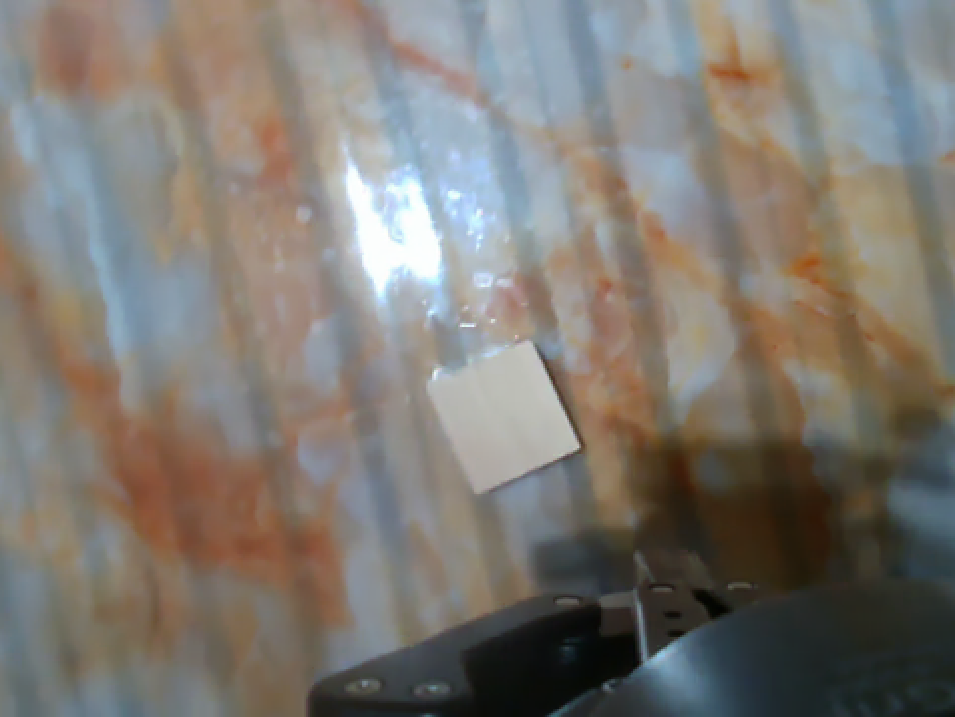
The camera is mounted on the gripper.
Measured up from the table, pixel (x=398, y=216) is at 0.000 m.
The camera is 0.414 m above the table.
